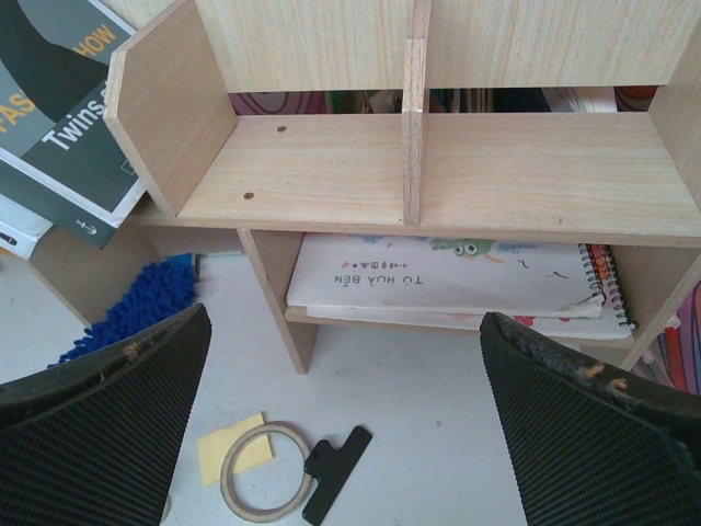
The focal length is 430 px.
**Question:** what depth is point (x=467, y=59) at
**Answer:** It's roughly 337 mm from the lens.

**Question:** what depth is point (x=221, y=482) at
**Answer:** It's roughly 434 mm from the lens.

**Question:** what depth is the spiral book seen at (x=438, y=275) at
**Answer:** It's roughly 411 mm from the lens.

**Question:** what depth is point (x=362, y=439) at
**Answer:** It's roughly 451 mm from the lens.

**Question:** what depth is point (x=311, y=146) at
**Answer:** It's roughly 379 mm from the lens.

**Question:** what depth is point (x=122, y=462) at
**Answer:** It's roughly 93 mm from the lens.

